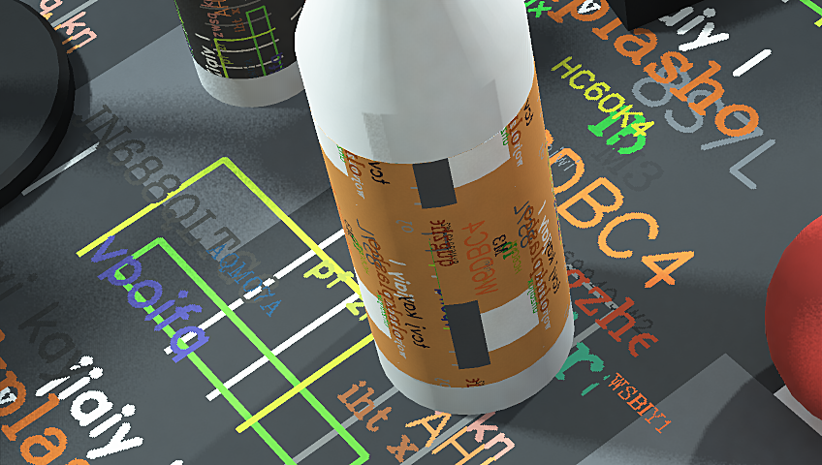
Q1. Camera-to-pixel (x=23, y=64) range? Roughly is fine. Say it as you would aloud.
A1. Seventy-nine centimetres.

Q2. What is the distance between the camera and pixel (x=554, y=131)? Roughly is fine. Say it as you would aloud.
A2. Seventy-five centimetres.

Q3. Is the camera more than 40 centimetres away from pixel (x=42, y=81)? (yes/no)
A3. Yes.

